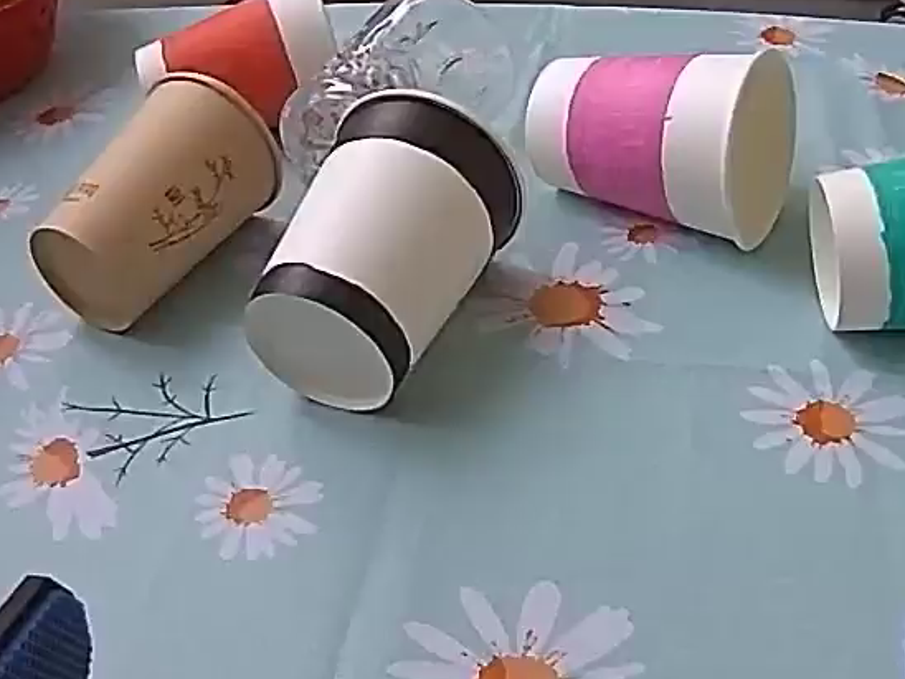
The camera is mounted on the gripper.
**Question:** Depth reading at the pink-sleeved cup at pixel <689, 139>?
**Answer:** 35.1 cm.

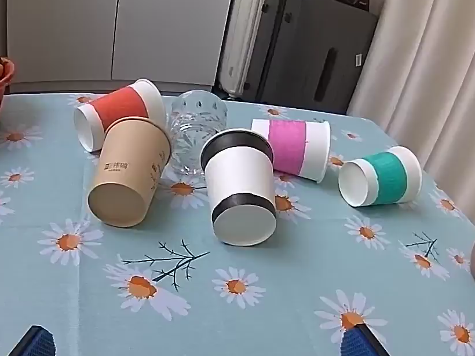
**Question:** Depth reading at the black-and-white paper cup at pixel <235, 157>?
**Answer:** 31.3 cm.

